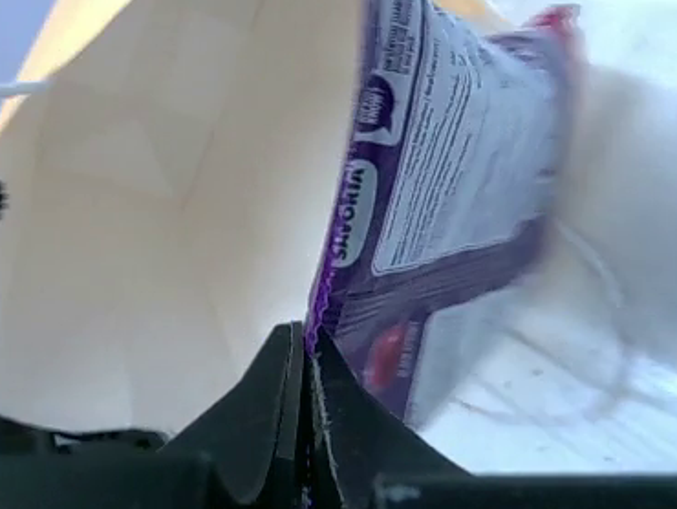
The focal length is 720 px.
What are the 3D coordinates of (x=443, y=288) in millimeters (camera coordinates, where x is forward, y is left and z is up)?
(199, -29, -9)

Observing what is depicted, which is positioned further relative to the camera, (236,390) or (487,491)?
(236,390)

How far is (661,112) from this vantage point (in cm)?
28.3

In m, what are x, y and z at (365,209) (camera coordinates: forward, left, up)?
(0.131, -0.005, 0.008)

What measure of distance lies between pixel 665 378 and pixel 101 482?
0.278 m

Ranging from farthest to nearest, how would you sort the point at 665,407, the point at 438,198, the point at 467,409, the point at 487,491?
the point at 467,409, the point at 665,407, the point at 438,198, the point at 487,491

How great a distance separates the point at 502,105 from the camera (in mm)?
195

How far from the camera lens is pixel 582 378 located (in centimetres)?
29.9

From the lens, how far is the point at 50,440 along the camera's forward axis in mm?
456

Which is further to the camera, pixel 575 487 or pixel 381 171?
pixel 381 171

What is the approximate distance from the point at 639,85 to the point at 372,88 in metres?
0.212

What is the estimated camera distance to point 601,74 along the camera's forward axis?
0.303 meters

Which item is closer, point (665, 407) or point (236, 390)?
point (236, 390)

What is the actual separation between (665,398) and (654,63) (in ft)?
0.427

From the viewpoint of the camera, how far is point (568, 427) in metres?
0.302

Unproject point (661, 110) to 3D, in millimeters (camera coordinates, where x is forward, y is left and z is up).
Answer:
(283, -126, 56)

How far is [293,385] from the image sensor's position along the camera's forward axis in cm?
10.7

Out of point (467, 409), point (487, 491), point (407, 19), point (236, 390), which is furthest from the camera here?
point (467, 409)

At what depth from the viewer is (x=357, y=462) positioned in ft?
0.255

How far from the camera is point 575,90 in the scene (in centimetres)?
31.0

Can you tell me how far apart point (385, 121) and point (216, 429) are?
0.062 m

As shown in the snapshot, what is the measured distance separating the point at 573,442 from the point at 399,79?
22.1 centimetres

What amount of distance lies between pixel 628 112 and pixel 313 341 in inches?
8.55
